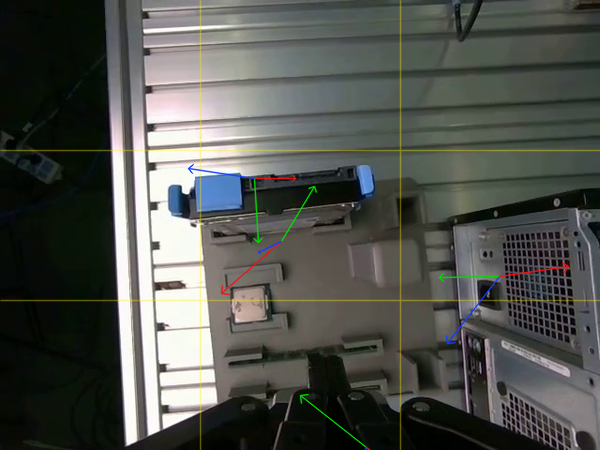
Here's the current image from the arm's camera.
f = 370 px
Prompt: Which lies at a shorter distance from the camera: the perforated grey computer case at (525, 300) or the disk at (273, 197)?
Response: the disk

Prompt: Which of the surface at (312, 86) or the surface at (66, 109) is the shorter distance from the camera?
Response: the surface at (312, 86)

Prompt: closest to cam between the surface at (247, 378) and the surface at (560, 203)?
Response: the surface at (560, 203)

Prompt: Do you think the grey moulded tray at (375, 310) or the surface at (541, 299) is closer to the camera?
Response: the surface at (541, 299)

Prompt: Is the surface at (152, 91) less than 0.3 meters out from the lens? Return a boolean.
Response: false

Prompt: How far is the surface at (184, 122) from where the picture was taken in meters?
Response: 0.372 meters

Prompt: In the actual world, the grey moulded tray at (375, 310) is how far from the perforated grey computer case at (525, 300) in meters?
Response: 0.129 meters

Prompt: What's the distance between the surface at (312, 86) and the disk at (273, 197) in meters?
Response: 0.207 meters

